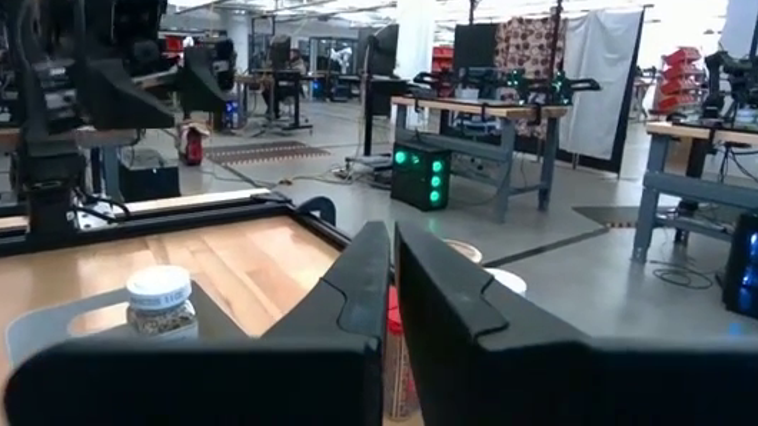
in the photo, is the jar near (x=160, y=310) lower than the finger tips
yes
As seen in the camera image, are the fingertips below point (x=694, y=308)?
no
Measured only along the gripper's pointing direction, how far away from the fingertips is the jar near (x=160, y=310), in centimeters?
17.0cm
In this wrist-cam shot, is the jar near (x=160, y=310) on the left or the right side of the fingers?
left
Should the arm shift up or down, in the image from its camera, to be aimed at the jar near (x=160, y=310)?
down
